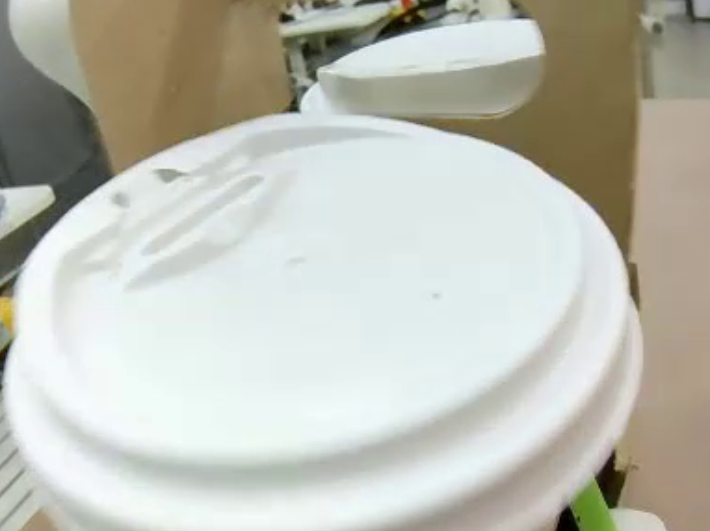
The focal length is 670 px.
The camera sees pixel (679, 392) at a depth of 0.288 m.
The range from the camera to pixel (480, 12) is 1.857 m.
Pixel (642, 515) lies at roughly 0.104 m from the camera.
